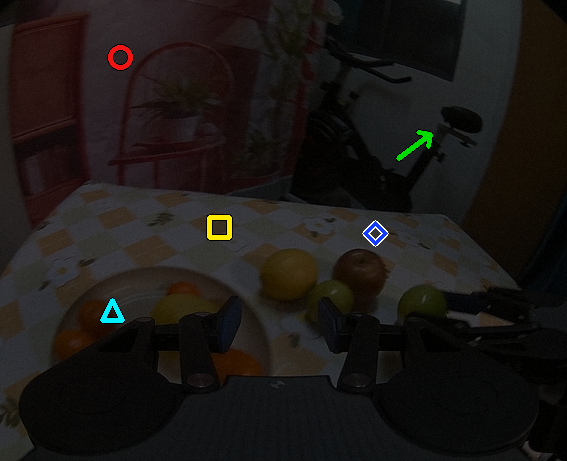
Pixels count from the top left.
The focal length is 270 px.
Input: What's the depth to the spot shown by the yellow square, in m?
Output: 0.379 meters
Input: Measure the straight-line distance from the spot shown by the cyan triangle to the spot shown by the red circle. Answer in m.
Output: 0.639 meters
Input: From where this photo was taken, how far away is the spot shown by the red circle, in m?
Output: 0.465 meters
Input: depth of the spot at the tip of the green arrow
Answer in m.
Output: 1.171 meters
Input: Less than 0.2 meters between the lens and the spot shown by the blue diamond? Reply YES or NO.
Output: NO
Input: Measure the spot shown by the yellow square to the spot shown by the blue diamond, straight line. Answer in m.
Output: 0.267 meters
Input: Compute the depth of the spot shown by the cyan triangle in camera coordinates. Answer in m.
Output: 0.212 meters
